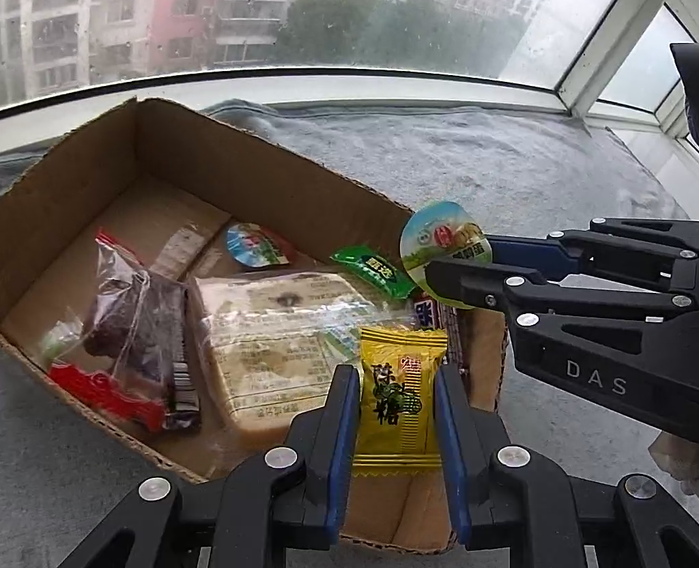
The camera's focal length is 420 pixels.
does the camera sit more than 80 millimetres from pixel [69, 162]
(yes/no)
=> Yes
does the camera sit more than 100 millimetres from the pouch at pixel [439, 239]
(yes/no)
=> Yes
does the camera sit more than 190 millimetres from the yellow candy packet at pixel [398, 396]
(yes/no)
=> No
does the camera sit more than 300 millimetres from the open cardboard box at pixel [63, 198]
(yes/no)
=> No
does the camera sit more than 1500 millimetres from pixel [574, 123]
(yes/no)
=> No
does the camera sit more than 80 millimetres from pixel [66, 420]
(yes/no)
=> Yes
